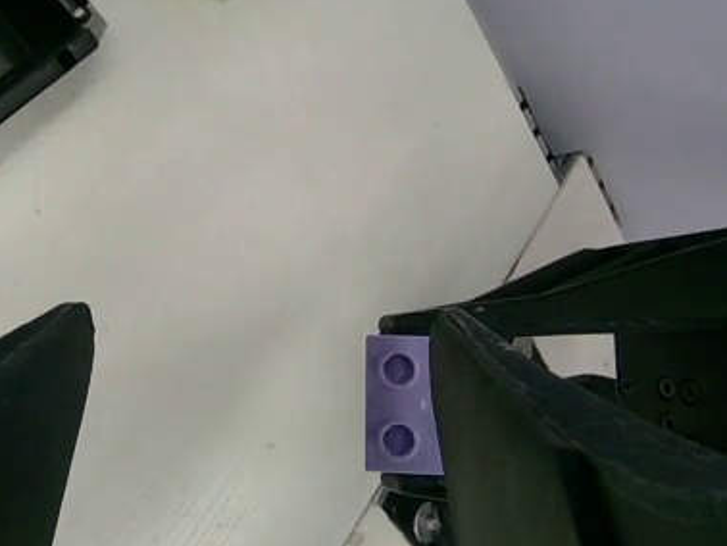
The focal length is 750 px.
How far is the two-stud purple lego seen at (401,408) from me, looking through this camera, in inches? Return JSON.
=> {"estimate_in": 7.0}
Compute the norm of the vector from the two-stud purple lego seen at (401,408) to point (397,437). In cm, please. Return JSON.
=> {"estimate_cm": 0.7}
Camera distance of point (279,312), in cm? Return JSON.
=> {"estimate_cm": 46.0}
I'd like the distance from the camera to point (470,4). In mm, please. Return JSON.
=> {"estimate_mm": 665}
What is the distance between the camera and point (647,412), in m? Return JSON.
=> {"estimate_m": 0.220}
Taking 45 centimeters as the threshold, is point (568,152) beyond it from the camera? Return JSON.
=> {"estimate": true}
